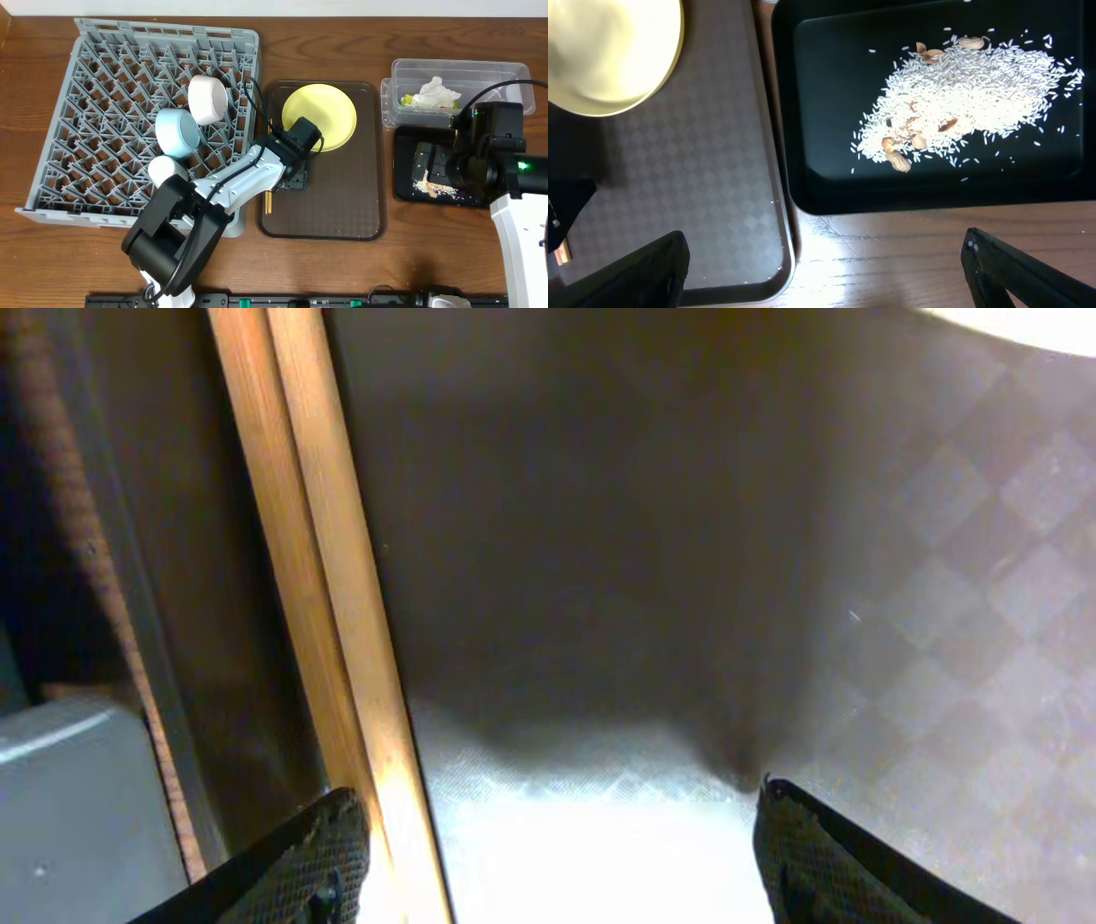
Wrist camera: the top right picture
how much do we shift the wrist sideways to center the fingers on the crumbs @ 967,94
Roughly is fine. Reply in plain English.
The side-to-side move that centers the gripper on the crumbs @ 967,94 is 13 cm to the right.

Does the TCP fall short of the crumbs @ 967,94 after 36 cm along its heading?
No.

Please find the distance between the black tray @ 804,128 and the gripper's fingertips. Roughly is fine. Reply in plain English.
Right now, the black tray @ 804,128 is 19 cm from the gripper tips.

